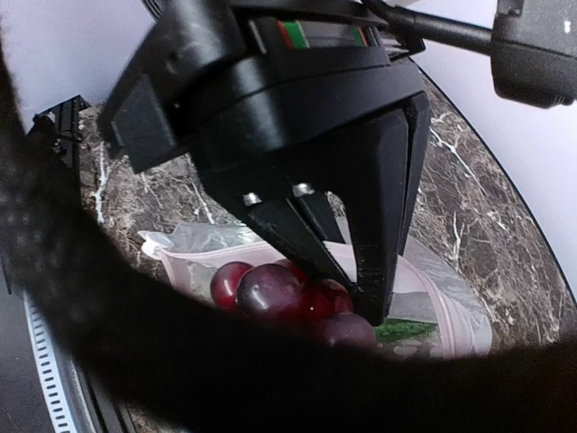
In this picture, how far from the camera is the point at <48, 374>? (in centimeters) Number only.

29.8

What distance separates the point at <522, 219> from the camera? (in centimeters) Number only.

43.2

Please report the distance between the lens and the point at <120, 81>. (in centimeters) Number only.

5.5

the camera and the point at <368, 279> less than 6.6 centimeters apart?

No.

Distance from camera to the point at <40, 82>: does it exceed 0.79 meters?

No.

